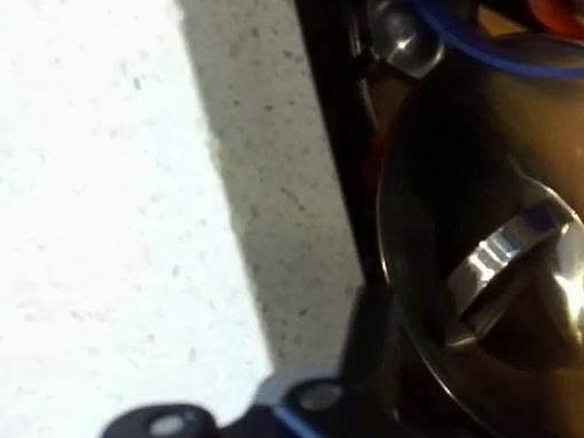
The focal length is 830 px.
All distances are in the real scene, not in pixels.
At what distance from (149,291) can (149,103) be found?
5.7 cm

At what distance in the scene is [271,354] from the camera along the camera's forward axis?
21.2 centimetres

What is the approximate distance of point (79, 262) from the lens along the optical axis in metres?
0.285

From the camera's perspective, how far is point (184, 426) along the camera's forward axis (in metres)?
0.112

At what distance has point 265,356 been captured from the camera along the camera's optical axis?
0.212m

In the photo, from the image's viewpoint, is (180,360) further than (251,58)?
Yes

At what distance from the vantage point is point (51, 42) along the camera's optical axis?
0.858 ft

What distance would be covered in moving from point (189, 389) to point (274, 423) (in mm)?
135

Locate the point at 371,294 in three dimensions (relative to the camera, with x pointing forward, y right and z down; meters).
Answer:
(0.152, 0.015, 0.014)

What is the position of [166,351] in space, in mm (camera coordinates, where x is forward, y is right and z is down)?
(253, -35, 38)

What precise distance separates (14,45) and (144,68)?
0.252ft

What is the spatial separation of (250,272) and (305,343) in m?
0.024

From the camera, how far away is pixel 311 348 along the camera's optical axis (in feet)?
0.717

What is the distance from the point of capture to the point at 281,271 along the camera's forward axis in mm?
216

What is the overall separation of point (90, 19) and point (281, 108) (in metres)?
0.059

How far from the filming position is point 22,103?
11.36 inches

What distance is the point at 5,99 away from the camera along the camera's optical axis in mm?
298

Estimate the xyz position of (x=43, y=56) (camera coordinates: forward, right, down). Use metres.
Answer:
(0.268, -0.071, -0.048)

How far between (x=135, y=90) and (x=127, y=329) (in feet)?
0.261
